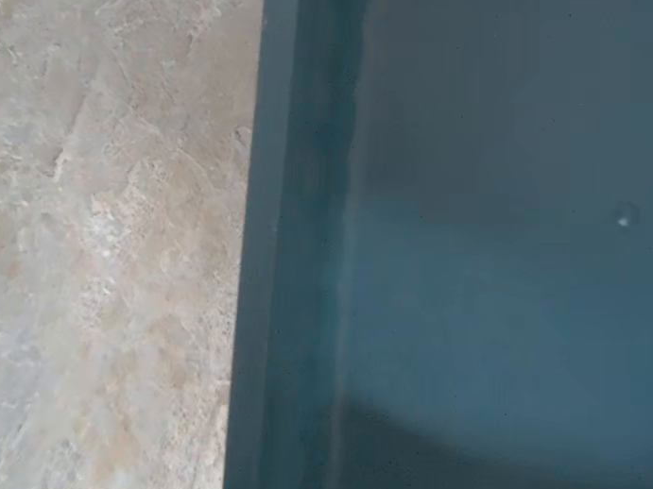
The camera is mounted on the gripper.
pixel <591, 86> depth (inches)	6.3
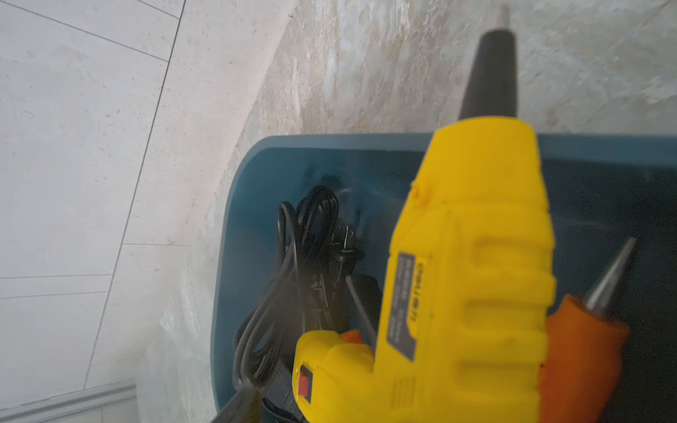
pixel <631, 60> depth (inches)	4.4
